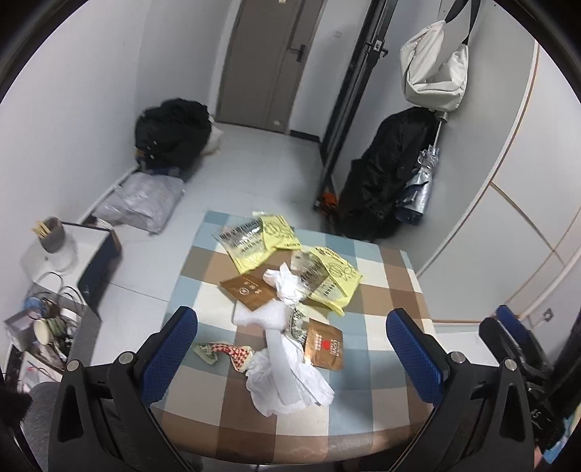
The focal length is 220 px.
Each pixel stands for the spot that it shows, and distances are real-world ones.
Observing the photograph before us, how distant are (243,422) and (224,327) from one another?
0.400 feet

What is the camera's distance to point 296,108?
2.064 meters

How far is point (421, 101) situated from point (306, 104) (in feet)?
6.626

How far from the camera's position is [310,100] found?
199.2 centimetres

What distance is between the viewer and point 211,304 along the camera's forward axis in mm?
277

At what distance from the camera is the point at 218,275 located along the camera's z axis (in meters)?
0.313

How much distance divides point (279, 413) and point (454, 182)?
576 mm

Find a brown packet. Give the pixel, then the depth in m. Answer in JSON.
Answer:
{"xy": [249, 291], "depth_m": 0.285}

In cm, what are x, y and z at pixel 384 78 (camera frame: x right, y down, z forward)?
(45.6, -80.9, 77.3)

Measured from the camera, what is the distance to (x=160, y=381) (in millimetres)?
63

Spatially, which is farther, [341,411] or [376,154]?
[376,154]

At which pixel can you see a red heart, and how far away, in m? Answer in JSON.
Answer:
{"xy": [324, 343], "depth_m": 0.265}

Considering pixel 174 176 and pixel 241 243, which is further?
pixel 174 176

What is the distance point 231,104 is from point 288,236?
2.357 metres

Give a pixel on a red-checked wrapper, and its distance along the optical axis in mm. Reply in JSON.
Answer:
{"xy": [241, 357], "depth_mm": 235}

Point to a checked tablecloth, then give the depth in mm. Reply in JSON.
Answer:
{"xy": [378, 276], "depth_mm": 395}

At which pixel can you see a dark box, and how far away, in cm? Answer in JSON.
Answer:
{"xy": [100, 265], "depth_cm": 50.7}

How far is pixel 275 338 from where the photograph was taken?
0.844 feet

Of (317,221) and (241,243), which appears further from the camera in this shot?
(317,221)

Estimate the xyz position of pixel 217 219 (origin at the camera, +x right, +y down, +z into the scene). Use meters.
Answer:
(-0.132, -0.052, 0.394)

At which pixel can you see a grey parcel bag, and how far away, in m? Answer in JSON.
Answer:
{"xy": [142, 202], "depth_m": 0.784}

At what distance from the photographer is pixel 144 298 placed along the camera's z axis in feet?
2.121

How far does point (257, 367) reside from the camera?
232 mm
